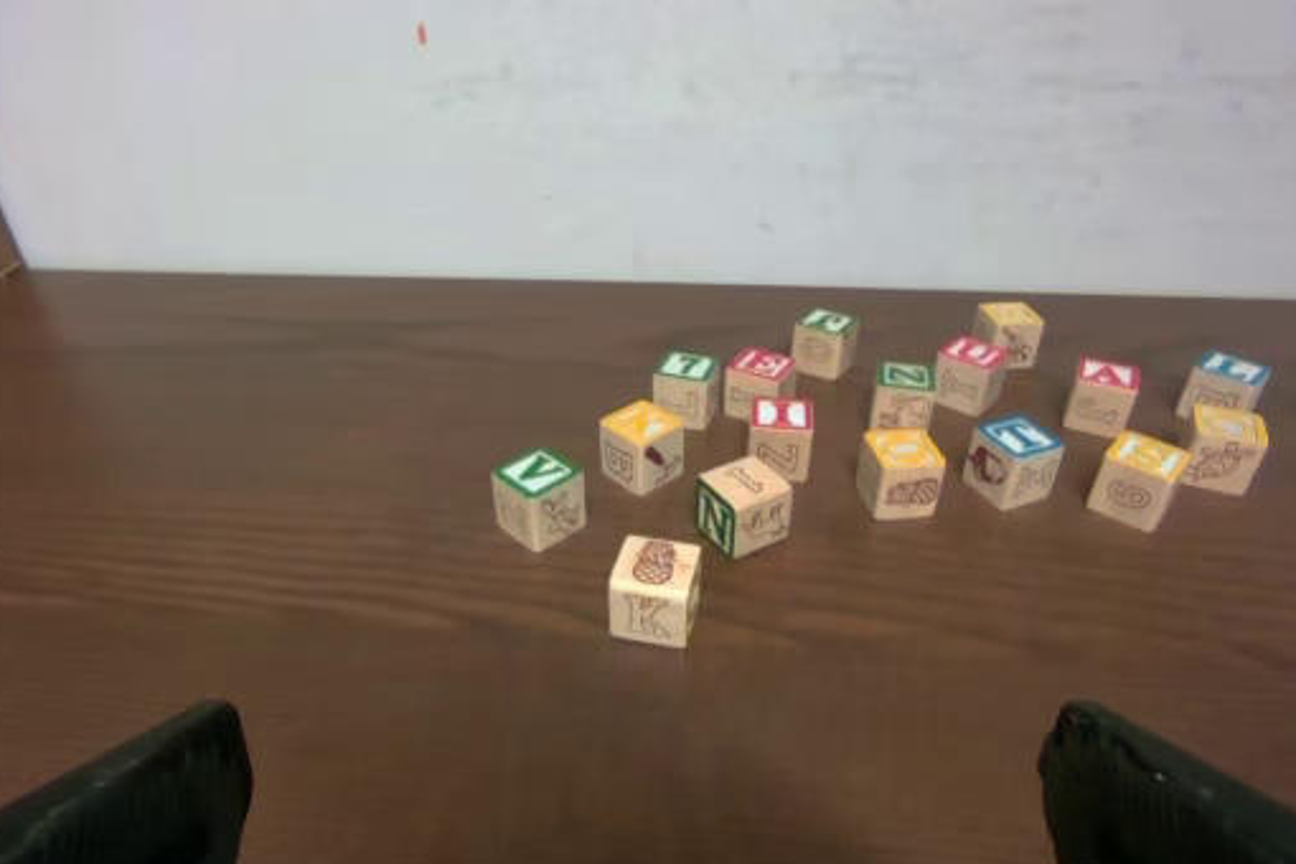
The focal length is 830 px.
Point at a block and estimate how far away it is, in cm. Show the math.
Pixel: (743, 494)
Edge pixels: (697, 525), (789, 487)
Span in the image = √((789 - 697)² + (525 - 487)²) = 100 px
Physical span ≈ 4.4 cm
Distance = focal length · physical span / span in the image = 830 · 4.4 / 100 = 36.5 cm
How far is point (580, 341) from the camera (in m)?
0.535
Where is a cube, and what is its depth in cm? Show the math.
Pixel: (540, 494)
Edge pixels: (499, 519), (583, 476)
Span in the image = √((583 - 499)² + (519 - 476)²) = 94 px
Physical span ≈ 4.3 cm
Distance = focal length · physical span / span in the image = 830 · 4.3 / 94 = 38.0 cm
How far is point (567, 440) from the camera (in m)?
0.438
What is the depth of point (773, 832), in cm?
25.7
